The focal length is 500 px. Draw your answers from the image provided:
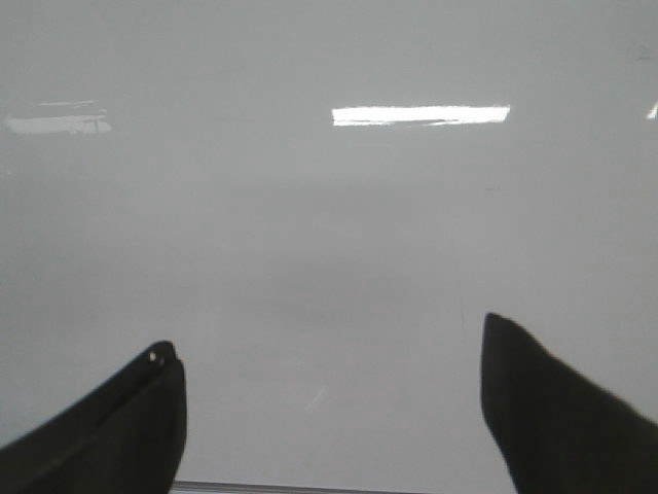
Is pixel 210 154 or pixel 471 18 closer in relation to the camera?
pixel 471 18

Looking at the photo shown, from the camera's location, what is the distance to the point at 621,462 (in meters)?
0.066

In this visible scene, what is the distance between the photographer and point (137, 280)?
0.407 meters

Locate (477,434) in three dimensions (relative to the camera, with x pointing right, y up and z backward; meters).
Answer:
(0.117, -0.154, -0.395)

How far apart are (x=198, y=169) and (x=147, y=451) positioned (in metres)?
0.315

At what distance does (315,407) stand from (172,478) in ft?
1.010

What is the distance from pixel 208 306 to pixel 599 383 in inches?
11.89

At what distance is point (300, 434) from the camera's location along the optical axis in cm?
40.8

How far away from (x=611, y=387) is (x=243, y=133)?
1.092ft

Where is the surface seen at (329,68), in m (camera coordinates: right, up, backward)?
(0.003, 0.121, -0.368)

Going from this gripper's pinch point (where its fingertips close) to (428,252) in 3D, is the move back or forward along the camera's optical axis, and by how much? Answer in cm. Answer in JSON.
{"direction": "forward", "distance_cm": 25.9}

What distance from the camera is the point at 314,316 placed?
39.3 centimetres

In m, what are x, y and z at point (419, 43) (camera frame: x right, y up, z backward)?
(0.066, 0.134, -0.358)

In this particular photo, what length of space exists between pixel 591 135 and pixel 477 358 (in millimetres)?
179

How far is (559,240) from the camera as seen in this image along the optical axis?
36.5 cm

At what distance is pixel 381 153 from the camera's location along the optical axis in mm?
370

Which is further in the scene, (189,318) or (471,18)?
(189,318)

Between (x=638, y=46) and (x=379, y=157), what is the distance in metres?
0.186

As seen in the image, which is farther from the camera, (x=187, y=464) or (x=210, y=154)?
(x=187, y=464)

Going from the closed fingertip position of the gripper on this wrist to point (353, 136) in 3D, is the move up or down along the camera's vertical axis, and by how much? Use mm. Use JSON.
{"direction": "up", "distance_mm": 104}

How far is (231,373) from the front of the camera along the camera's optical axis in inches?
16.05

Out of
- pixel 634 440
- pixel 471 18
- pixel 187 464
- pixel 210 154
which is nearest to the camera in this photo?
pixel 634 440

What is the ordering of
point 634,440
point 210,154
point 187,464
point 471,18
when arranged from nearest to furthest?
point 634,440, point 471,18, point 210,154, point 187,464

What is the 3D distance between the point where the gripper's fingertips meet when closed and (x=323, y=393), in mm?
299

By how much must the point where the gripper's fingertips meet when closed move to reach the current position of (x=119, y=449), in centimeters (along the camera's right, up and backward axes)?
(-3.7, -0.3, 3.2)

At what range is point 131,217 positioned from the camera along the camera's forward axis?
0.400 meters

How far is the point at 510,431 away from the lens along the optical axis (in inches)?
4.03
